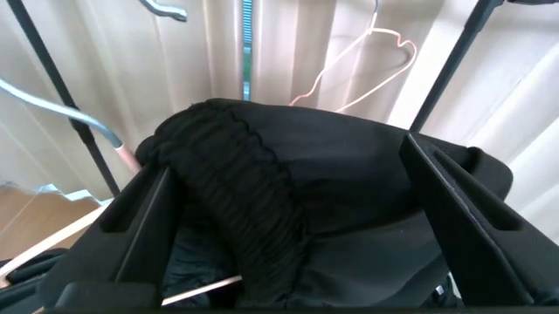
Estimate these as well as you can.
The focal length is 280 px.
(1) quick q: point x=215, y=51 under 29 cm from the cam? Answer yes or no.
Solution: no
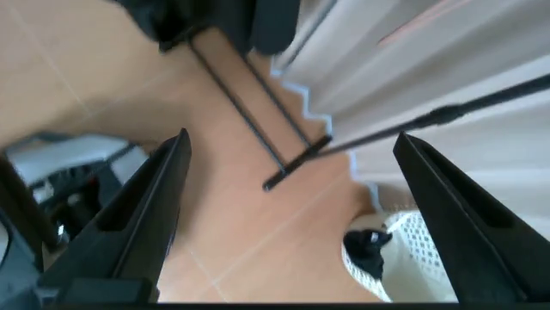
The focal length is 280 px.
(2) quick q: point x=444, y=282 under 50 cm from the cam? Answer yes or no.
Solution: no
